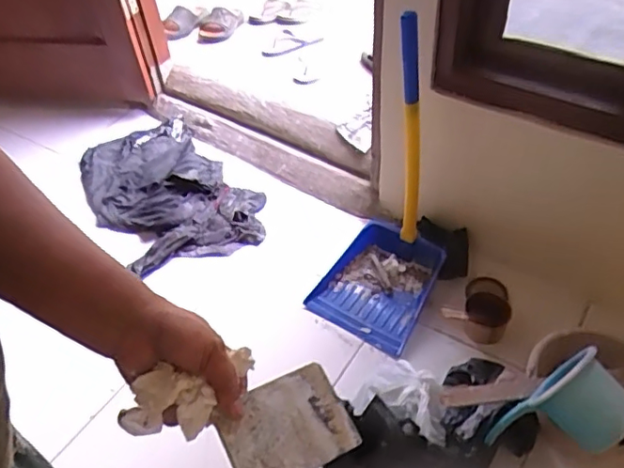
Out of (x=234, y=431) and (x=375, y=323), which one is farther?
(x=375, y=323)

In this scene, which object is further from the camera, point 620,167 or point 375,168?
point 375,168

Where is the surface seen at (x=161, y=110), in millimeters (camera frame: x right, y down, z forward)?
(-464, -380, 1759)

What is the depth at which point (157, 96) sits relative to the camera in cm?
175.9

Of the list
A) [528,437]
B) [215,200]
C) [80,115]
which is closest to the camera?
[528,437]

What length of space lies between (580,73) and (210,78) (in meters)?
1.118

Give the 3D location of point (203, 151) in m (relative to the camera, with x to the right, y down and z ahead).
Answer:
(-0.321, -0.243, 1.692)

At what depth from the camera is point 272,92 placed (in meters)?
1.731

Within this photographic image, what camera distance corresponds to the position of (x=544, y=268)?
1379mm

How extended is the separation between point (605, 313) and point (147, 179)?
3.916ft

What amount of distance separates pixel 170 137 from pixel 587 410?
130.1 centimetres

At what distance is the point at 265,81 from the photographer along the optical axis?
172.4cm

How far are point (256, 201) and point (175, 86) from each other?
50.6cm

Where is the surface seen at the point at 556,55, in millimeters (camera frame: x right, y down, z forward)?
(464, -338, 1085)

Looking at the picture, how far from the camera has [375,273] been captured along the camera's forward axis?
1.349 metres

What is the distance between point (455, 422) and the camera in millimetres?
1041

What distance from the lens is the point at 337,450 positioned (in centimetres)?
46.5

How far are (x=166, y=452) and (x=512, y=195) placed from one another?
981mm

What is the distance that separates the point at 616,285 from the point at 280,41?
1.206m

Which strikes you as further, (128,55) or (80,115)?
(80,115)

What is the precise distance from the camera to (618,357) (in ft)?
3.291

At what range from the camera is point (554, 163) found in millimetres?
1216

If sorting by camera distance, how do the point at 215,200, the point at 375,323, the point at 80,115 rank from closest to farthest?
the point at 375,323 → the point at 215,200 → the point at 80,115
